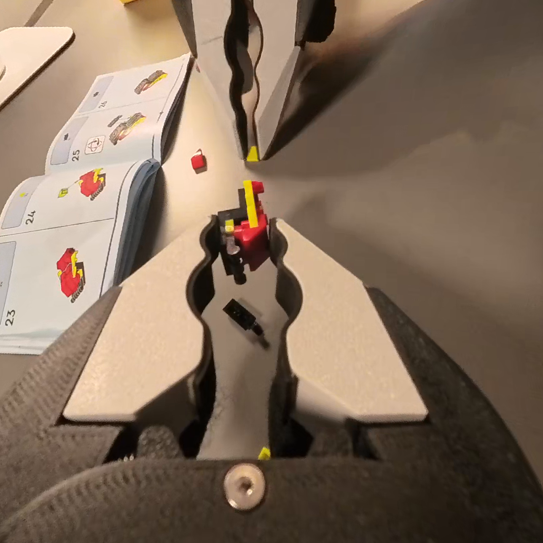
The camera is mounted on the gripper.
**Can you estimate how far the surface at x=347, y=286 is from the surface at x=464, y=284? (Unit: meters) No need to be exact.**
About 0.09 meters apart.

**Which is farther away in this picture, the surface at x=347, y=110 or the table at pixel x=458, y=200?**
The surface at x=347, y=110 is the farther one.

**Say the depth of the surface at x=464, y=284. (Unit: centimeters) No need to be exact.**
Maybe 16 centimeters.

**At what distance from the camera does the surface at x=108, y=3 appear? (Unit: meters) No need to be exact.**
Looks like 0.39 meters.

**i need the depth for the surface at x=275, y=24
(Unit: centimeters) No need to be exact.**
18 centimeters from the camera.

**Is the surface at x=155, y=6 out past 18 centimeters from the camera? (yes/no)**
yes

